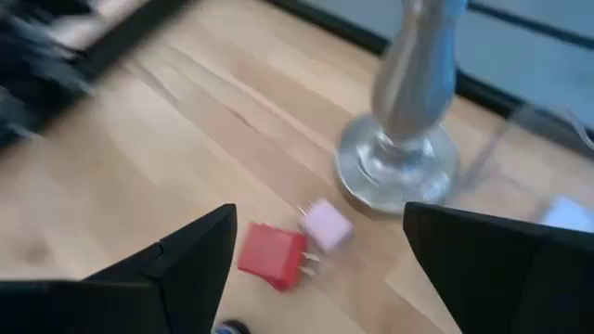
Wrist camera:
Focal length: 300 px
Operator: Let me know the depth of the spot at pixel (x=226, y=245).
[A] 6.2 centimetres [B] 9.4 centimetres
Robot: [B] 9.4 centimetres
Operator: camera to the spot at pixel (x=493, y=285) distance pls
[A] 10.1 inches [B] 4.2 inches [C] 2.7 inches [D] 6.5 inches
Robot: [C] 2.7 inches
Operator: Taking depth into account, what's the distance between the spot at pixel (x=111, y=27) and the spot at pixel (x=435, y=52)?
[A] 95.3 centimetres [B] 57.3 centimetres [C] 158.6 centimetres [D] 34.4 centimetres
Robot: [B] 57.3 centimetres
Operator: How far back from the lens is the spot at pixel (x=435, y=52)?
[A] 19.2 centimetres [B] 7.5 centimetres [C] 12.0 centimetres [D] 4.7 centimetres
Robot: [A] 19.2 centimetres
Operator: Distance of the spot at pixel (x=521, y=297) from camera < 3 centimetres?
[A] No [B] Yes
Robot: [A] No
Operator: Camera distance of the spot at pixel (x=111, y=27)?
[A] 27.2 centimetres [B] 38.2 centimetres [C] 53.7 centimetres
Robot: [C] 53.7 centimetres
